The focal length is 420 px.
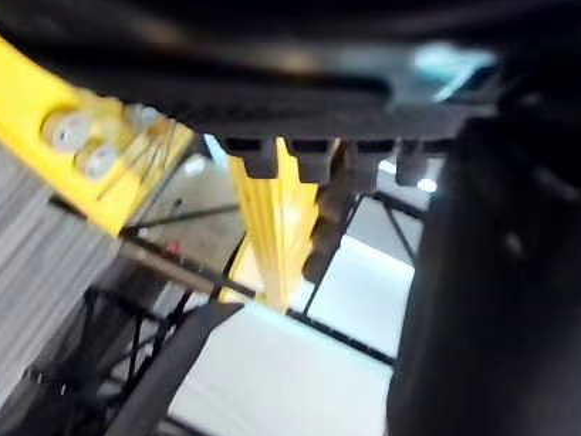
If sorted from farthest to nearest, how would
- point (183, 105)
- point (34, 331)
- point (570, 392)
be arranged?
point (34, 331), point (183, 105), point (570, 392)

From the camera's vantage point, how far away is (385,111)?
0.213 feet

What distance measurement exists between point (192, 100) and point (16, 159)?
137.9 cm

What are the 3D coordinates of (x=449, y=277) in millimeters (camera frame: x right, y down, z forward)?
(23, 9, 60)

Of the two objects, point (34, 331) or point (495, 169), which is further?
point (34, 331)

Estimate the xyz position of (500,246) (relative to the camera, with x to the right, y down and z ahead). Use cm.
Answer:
(2.7, 0.4, 5.3)

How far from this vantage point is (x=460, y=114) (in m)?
0.062

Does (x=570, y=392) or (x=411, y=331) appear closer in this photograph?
(x=570, y=392)

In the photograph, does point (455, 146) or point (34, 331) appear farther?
point (34, 331)

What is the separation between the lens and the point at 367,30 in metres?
0.052

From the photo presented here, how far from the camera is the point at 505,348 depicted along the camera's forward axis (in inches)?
2.07

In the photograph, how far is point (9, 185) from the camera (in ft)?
4.093

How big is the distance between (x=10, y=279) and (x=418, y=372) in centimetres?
159.7

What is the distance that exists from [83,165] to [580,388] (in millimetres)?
939

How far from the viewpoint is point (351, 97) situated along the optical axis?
6.1 cm

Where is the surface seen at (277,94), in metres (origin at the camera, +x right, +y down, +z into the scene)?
(-0.002, -0.018, 0.062)

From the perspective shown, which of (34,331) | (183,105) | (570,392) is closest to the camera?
(570,392)

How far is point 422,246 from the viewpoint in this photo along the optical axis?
0.231 ft

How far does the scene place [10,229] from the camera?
1318 millimetres

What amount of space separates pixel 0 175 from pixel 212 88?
1.364 metres

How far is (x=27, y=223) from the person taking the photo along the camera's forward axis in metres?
1.379

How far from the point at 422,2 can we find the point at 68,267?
1836 mm

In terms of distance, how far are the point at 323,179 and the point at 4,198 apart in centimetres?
137.3
